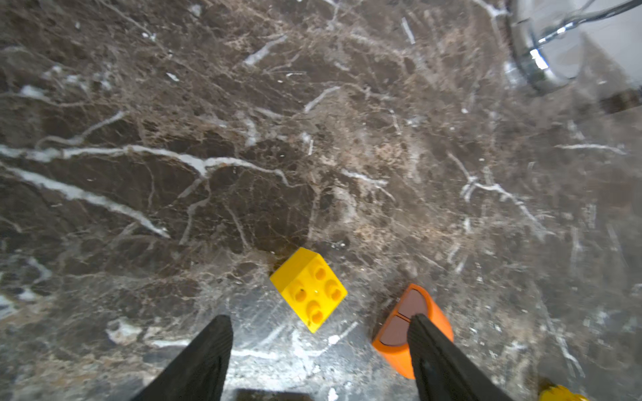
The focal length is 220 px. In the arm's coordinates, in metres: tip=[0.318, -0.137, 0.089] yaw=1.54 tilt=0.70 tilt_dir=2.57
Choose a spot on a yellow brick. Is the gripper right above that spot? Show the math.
Yellow brick: at (306, 283)
Going straight down, the gripper lands at: (293, 302)
Gap right in the picture ~ 0.009 m
Gap up in the picture ~ 0.009 m
Picture right, in the arm's axes = (cos(yaw), sin(yaw)) = (cos(1.54), sin(1.54)) = (0.031, 1.000)
Picture up, in the arm's axes = (-sin(yaw), cos(yaw)) = (-1.000, 0.031)
Move = gap right * picture right + gap up * picture up = 0.009 * (0.031, 1.000) + 0.009 * (-1.000, 0.031) = (-0.009, 0.009) m
New position = tip + move = (0.318, -0.137) + (-0.009, 0.009) = (0.309, -0.128) m
Distance to move = sqrt((-0.009)**2 + 0.009**2) = 0.013 m
Lined up (within 0.02 m)? 0.013 < 0.02, so yes
